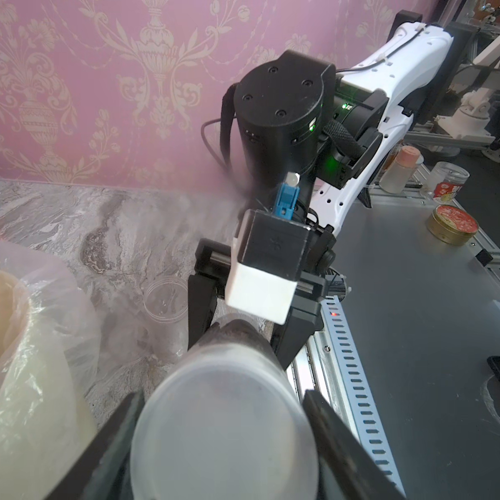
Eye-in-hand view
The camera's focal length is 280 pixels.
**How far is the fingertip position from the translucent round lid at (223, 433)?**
0.5 inches

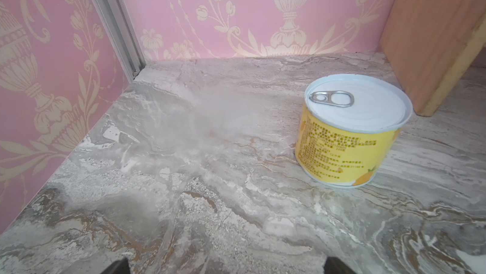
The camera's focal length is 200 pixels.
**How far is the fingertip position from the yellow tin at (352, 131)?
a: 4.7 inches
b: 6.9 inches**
a

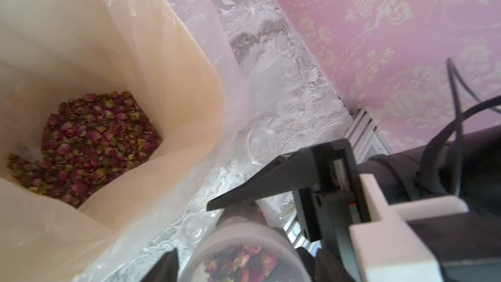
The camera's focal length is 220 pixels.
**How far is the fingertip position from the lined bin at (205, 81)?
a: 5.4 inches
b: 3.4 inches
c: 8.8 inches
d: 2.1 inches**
a

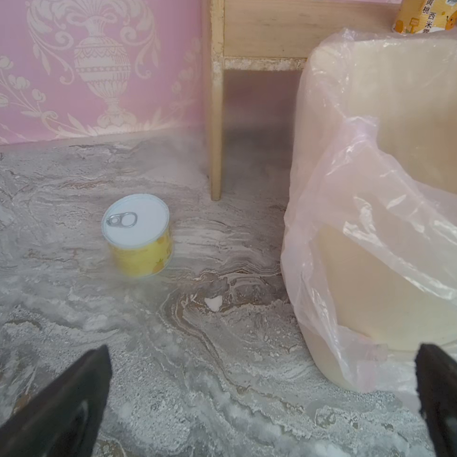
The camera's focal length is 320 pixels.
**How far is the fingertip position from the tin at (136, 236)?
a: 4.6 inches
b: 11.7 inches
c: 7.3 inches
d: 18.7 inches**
b

